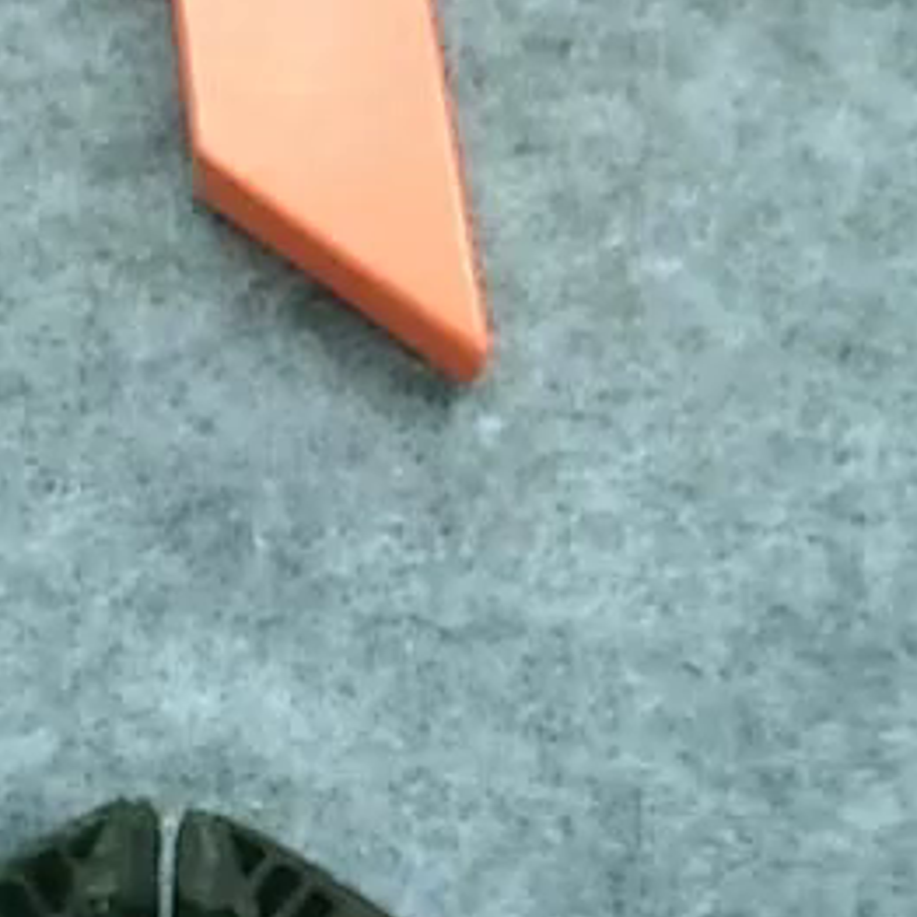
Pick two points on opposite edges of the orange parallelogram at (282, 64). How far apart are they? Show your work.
Real size ≈ 2.6 cm
Edge pixels: (180, 83), (438, 37)
Apparent size = sqrt((438 - 180)^2 + (83 - 37)^2) = 262 px
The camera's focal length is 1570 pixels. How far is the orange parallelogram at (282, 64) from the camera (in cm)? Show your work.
Depth = focal length * real size / apparent size = 1570 * 2.6 / 262 = 15.6 cm
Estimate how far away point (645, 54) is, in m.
0.16
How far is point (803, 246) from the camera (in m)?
0.16
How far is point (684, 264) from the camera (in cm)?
15.8
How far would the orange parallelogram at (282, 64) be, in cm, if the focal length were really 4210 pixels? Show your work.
Depth = focal length * real size / apparent size = 4210 * 2.6 / 262 = 41.8 cm
